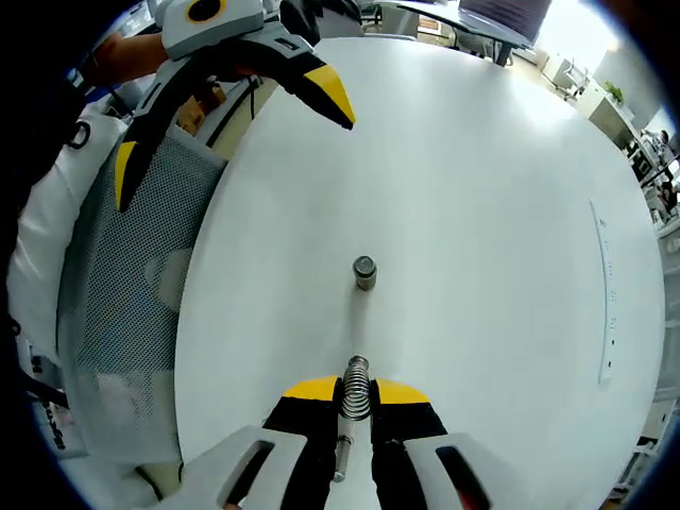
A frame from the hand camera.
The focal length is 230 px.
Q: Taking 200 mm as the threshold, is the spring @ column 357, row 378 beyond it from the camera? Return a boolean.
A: false
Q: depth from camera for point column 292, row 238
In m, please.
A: 0.209 m
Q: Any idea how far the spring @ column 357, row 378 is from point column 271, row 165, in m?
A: 0.241 m
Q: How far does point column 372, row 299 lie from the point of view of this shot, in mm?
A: 192 mm
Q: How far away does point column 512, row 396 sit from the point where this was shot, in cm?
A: 15.8 cm
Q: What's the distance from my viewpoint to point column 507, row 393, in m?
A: 0.160 m
